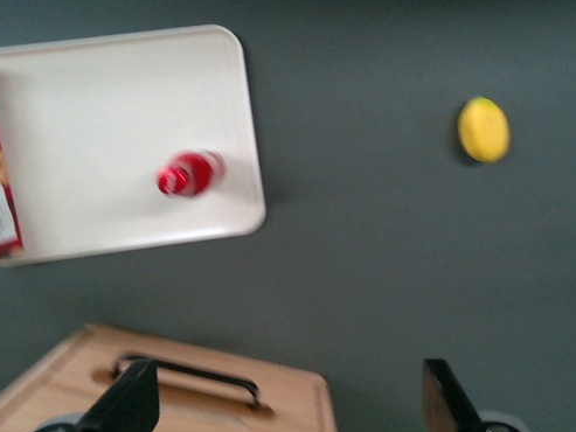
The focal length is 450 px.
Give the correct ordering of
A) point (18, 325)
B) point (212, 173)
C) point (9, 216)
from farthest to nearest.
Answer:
point (18, 325), point (9, 216), point (212, 173)

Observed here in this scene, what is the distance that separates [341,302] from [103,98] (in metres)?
0.41

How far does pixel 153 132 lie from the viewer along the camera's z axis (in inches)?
23.07

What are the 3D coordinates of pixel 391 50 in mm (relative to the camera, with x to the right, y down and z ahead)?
(136, -216, 578)

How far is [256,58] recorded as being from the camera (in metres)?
0.57

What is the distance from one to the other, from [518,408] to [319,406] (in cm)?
34.7

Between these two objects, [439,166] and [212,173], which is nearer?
[212,173]

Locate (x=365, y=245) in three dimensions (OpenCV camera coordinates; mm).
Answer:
(107, 41, 619)

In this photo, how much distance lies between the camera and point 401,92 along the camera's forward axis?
0.59 meters

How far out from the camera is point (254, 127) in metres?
0.59

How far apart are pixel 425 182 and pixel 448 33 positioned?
19.8 centimetres

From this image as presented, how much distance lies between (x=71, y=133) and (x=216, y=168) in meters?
0.19

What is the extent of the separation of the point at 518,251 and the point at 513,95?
0.723 feet

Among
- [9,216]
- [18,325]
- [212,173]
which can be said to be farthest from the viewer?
[18,325]

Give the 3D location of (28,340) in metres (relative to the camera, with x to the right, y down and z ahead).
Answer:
(-0.350, 0.168, 0.626)

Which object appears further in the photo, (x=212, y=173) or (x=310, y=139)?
(x=310, y=139)

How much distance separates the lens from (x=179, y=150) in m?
0.59

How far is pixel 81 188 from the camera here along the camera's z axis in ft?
1.95

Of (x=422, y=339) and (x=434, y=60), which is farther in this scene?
(x=422, y=339)

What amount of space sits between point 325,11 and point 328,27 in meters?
0.02

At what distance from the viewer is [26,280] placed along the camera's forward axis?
61.2 cm

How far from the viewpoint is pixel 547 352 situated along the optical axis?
65.6 centimetres

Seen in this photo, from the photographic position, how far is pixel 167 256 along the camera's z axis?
24.12 inches
